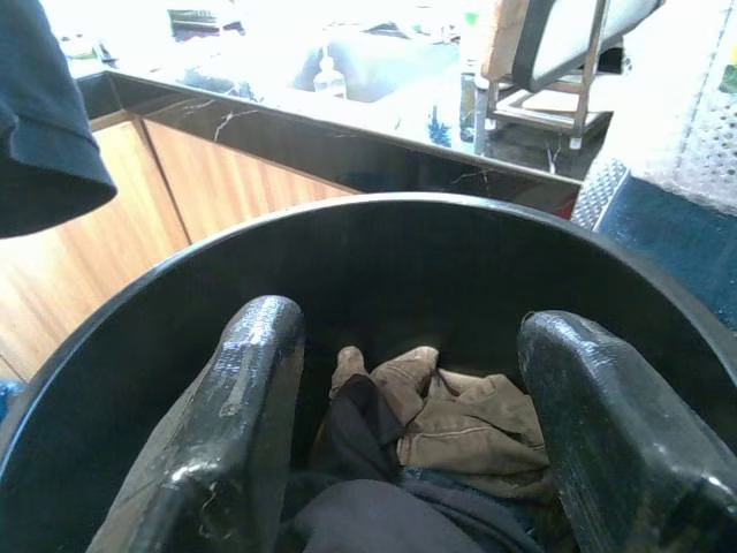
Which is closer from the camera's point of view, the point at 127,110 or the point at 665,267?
the point at 665,267

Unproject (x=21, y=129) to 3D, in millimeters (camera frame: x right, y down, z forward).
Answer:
(-178, -74, 234)

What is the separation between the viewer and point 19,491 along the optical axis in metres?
0.176

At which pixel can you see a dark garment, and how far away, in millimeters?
[370, 507], 186 millimeters

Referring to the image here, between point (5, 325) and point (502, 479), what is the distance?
4.253 feet

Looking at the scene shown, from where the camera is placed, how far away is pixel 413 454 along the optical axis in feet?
1.051

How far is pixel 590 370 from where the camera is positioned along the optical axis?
71 mm

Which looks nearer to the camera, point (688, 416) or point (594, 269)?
point (688, 416)

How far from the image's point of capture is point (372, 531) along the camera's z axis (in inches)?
6.89

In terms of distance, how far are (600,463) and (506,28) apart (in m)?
0.486

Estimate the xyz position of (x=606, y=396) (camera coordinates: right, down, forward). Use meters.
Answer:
(0.034, 0.017, 0.066)

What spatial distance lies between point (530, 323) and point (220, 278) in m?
0.238

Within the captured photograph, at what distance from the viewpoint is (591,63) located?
1.564 ft

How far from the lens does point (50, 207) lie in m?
0.272

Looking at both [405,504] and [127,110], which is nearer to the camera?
[405,504]

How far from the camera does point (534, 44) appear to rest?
42.6cm

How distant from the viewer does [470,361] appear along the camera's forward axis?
0.362 m

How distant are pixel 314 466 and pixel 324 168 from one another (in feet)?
1.811

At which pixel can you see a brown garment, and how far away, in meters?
[462, 415], 0.338 meters
